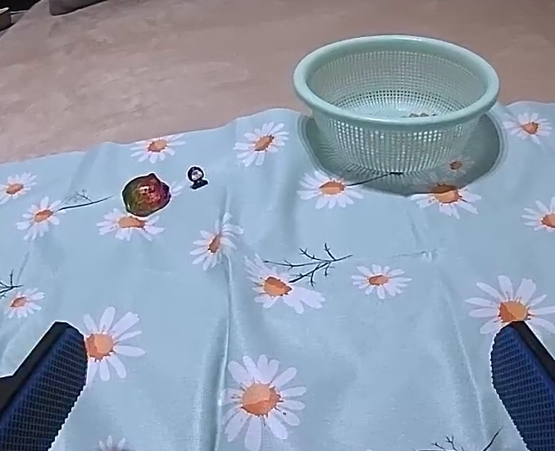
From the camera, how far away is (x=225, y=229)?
410mm

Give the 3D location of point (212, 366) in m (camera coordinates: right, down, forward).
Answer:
(-0.042, 0.092, 0.316)

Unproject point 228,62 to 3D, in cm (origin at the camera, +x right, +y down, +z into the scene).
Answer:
(-7.7, -25.0, 74.7)

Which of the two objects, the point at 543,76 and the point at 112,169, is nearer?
the point at 112,169

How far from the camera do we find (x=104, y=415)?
29.3 cm

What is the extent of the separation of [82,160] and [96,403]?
0.339 m

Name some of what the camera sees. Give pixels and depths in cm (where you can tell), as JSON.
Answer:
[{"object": "mint-green mesh basket", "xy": [397, 111]}, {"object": "daisy-print cloth", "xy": [288, 307], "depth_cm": 35.2}]

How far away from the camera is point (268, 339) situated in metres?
0.330

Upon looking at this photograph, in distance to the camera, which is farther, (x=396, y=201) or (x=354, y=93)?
(x=354, y=93)

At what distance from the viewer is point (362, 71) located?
0.569 metres

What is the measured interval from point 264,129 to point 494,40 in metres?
0.467

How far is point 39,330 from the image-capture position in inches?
13.85

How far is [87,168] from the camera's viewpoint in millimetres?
540

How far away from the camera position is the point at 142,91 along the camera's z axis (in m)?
0.700

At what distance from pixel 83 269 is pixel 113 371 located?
0.404 feet

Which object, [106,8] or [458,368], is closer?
[458,368]

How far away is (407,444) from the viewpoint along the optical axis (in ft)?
0.873

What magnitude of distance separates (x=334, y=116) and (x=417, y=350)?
217mm
